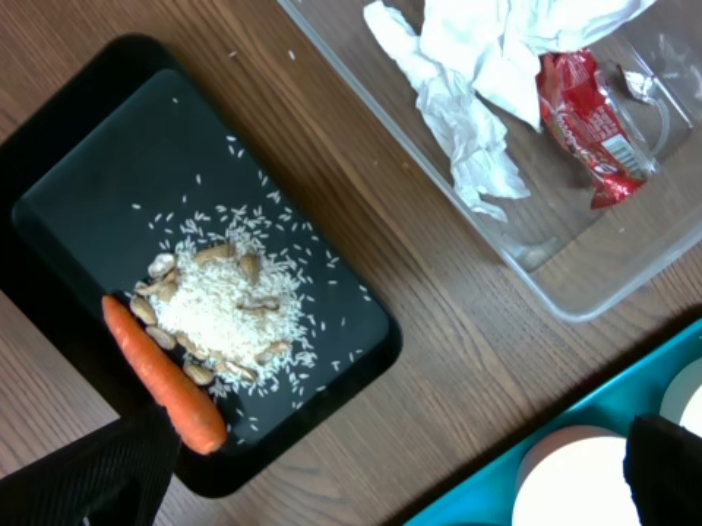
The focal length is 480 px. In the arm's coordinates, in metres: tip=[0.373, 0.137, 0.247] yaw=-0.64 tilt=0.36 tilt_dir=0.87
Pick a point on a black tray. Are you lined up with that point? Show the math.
Black tray: at (113, 148)
Where the gripper would land: (394, 279)
Offset right in the image ≈ -0.197 m
Offset up in the image ≈ 0.090 m
Image right, in the arm's axes = (cos(yaw), sin(yaw)) = (cos(-0.64), sin(-0.64)) = (0.802, -0.597)
Image up, in the arm's axes = (-sin(yaw), cos(yaw)) = (0.597, 0.802)
Move = offset right × image right + offset up × image up = -0.197 × (0.802, -0.597) + 0.090 × (0.597, 0.802) = (-0.104, 0.190) m
New position = tip + move = (0.373, 0.137) + (-0.104, 0.190) = (0.269, 0.327) m
Distance to move = √((-0.104)² + 0.190²) = 0.217 m
Lined up (within 0.02 m)? 0.217 ≥ 0.02, so no
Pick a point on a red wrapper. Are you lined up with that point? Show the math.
Red wrapper: at (578, 111)
Where the gripper would land: (394, 279)
Offset right in the image ≈ 0.122 m
Offset up in the image ≈ 0.116 m
Image right, in the arm's axes = (cos(yaw), sin(yaw)) = (cos(-0.64), sin(-0.64)) = (0.802, -0.597)
Image up, in the arm's axes = (-sin(yaw), cos(yaw)) = (0.597, 0.802)
Move = offset right × image right + offset up × image up = 0.122 × (0.802, -0.597) + 0.116 × (0.597, 0.802) = (0.167, 0.020) m
New position = tip + move = (0.373, 0.137) + (0.167, 0.020) = (0.540, 0.157) m
Distance to move = √(0.167² + 0.020²) = 0.168 m
Lined up (within 0.02 m)? 0.168 ≥ 0.02, so no
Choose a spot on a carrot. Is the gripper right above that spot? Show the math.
Carrot: at (198, 422)
Where the gripper would land: (394, 279)
Offset right in the image ≈ -0.135 m
Offset up in the image ≈ -0.099 m
Image right, in the arm's axes = (cos(yaw), sin(yaw)) = (cos(-0.64), sin(-0.64)) = (0.802, -0.597)
Image up, in the arm's axes = (-sin(yaw), cos(yaw)) = (0.597, 0.802)
Move = offset right × image right + offset up × image up = -0.135 × (0.802, -0.597) + (-0.099) × (0.597, 0.802) = (-0.167, 0.001) m
New position = tip + move = (0.373, 0.137) + (-0.167, 0.001) = (0.206, 0.138) m
Distance to move = √((-0.167)² + 0.001²) = 0.167 m
Lined up (within 0.02 m)? 0.167 ≥ 0.02, so no
